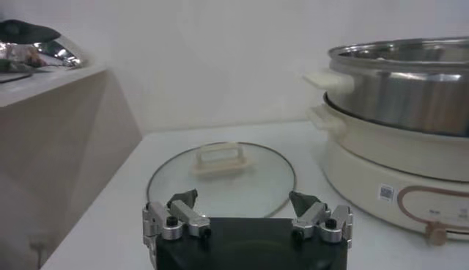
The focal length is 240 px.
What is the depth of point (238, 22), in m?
0.588
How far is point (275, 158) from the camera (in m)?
0.513
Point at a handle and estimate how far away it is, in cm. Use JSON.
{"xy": [327, 80], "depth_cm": 31.6}
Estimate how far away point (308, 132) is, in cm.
61.6
